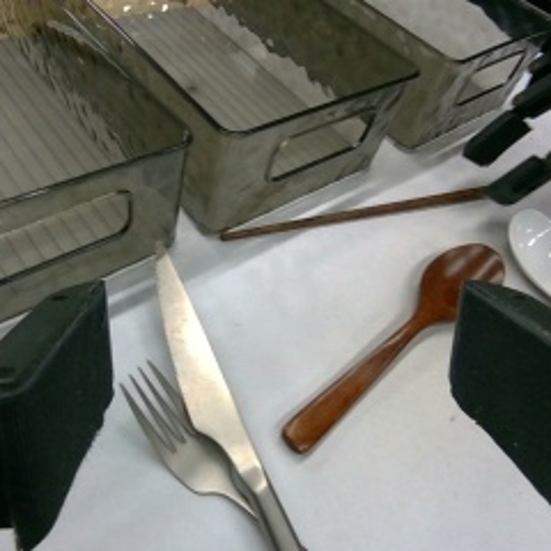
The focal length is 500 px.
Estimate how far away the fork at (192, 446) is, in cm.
20.4
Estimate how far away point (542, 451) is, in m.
0.08
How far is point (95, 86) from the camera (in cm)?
28.9
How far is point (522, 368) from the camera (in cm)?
8.0
